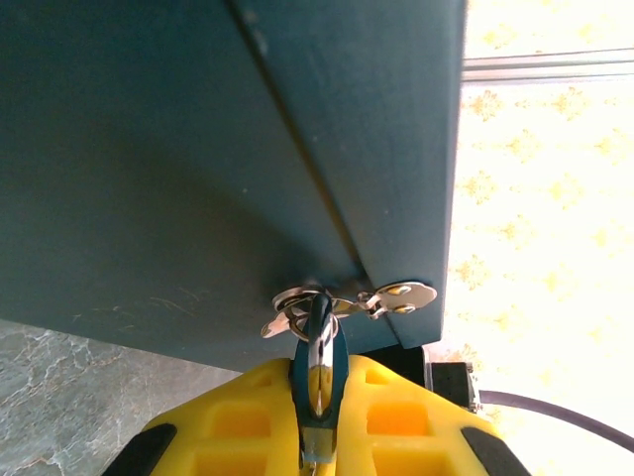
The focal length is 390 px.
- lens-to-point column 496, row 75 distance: 25.2 in
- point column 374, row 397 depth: 2.9 in
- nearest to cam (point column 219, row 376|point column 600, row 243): point column 219, row 376
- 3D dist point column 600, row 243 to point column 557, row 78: 10.5 in
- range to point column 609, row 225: 22.6 in
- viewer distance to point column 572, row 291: 22.7 in
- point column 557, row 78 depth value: 24.2 in
